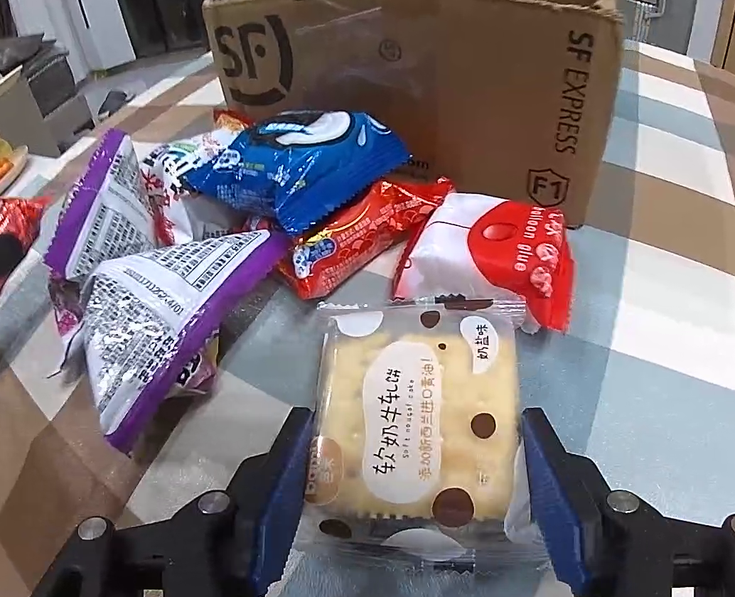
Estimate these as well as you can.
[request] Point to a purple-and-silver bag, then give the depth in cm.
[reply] column 155, row 312, 12.3 cm
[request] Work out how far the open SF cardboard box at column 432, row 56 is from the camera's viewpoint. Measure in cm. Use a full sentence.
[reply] The open SF cardboard box at column 432, row 56 has a depth from the camera of 14.3 cm.
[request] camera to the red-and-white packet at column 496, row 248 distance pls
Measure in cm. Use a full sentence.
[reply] Looking through the camera, the red-and-white packet at column 496, row 248 is about 14.4 cm away.
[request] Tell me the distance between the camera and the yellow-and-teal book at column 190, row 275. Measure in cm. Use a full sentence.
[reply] There isn't a yellow-and-teal book in this view.
